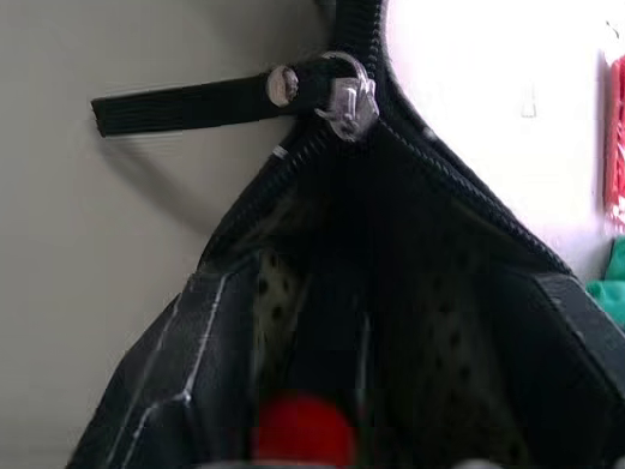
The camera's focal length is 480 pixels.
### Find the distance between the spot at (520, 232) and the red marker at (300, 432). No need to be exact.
47 millimetres

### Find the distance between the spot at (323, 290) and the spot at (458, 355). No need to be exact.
27 millimetres

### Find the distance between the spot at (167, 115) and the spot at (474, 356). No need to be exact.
74 millimetres

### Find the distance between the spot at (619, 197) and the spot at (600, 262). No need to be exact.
61 millimetres

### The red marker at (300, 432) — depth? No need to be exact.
74 millimetres

